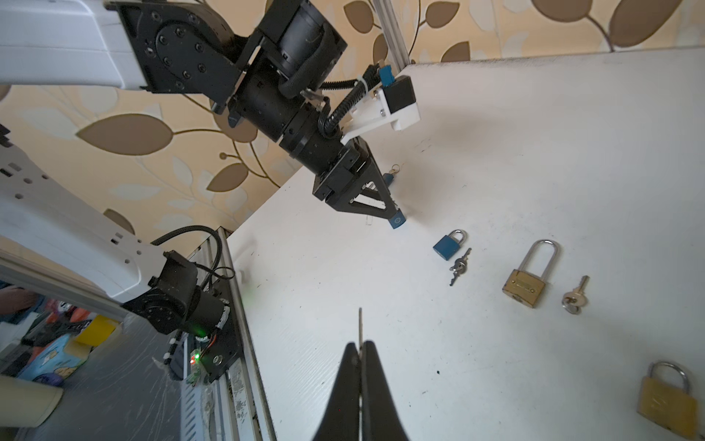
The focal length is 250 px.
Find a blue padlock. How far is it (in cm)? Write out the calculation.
Location: (449, 244)
Opposite edges: (439, 255), (463, 231)
Apparent size = sqrt((463 - 439)^2 + (255 - 231)^2) = 34 px
True size ≈ 4.7 cm
Depth = focal length * true size / apparent size = 250 * 4.7 / 34 = 34.6 cm
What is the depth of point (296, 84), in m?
0.23
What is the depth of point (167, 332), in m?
0.37
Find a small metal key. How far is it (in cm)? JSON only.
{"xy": [459, 268], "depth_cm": 29.9}
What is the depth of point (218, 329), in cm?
42.0
